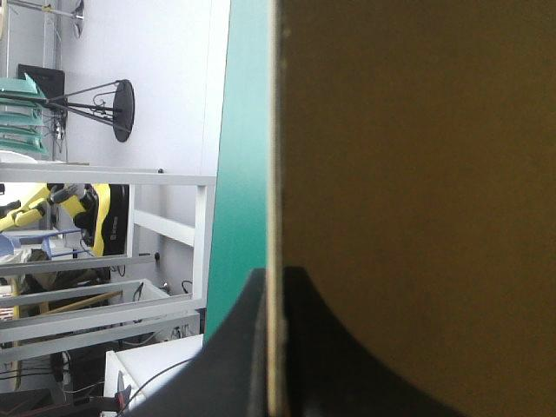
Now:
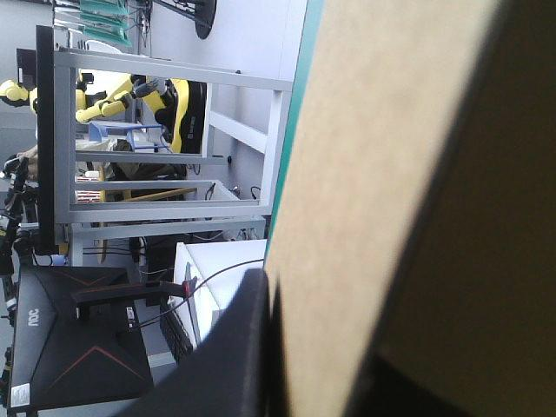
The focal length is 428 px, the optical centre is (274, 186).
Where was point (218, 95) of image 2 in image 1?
[141, 194]
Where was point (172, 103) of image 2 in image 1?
[92, 206]
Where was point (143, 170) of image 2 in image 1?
[62, 279]
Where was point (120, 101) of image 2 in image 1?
[36, 209]
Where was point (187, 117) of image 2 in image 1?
[109, 218]
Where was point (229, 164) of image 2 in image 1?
[157, 261]
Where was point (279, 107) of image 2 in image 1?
[204, 200]
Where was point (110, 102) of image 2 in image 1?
[25, 211]
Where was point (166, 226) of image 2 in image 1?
[91, 336]
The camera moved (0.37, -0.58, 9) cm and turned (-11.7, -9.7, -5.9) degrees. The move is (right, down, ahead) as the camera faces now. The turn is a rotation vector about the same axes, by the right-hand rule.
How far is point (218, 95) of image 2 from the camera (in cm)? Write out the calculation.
Same point in image 1: (141, 194)
Lens distortion: small
Without the rotation = (141, 194) rotated by (11.7, 9.7, 5.9) degrees = (220, 97)
Shift in x = 220 - 218 = 2 px, too small to triangulate
Depth ~ 298.2 cm
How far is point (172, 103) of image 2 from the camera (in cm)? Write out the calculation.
Same point in image 1: (92, 206)
Lens distortion: small
Without the rotation = (92, 206) rotated by (11.7, 9.7, 5.9) degrees = (174, 105)
Shift in x = 174 - 172 = 2 px, too small to triangulate
Depth ~ 340.3 cm
